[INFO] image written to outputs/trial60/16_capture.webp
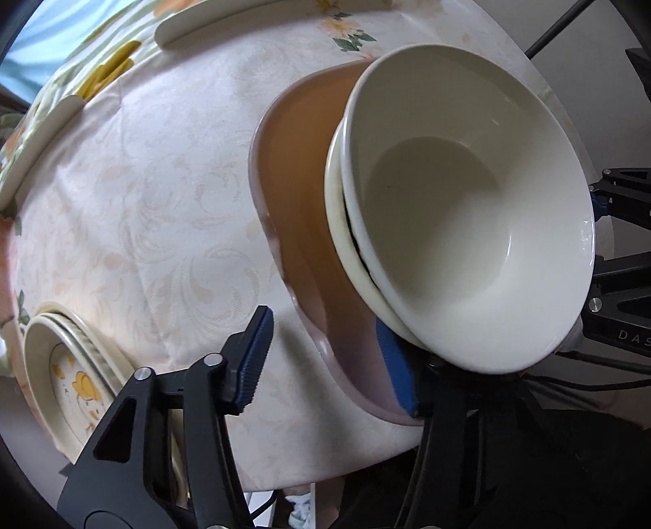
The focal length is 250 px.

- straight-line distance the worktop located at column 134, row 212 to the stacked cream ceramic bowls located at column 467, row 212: 199 mm
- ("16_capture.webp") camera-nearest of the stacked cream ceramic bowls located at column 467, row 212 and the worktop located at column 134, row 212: the stacked cream ceramic bowls
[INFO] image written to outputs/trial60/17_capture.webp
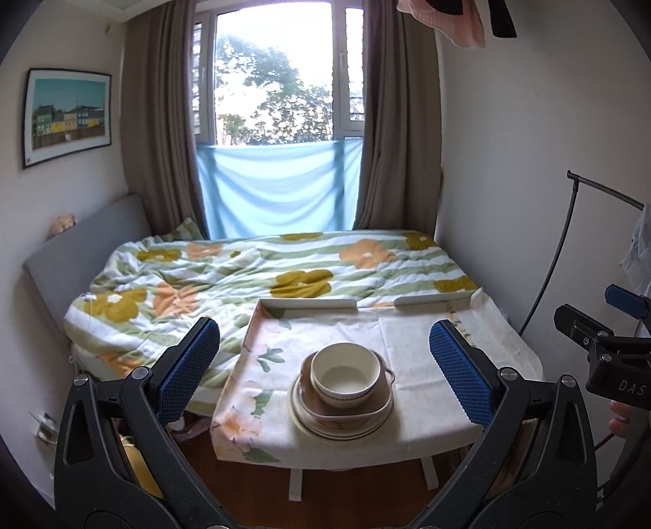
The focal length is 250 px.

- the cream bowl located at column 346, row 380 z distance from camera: 392 mm
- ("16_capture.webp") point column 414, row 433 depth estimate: 123 mm
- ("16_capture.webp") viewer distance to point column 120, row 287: 126 mm
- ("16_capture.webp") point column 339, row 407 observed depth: 125 mm
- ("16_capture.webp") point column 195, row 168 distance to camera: 137 mm
